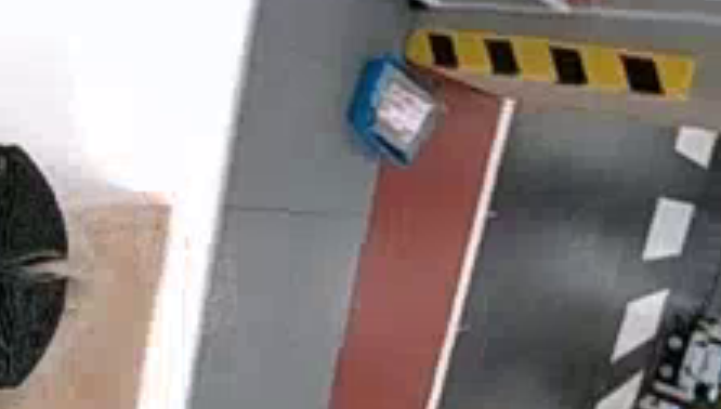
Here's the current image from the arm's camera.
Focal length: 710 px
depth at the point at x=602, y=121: 13.8ft.
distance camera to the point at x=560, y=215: 13.1ft.
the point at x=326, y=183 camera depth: 6.6ft.
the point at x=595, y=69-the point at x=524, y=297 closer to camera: The point at x=595, y=69.
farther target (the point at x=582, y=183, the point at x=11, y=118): The point at x=582, y=183.
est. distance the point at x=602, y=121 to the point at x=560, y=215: 2.1ft.
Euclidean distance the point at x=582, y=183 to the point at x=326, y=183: 8.4ft.
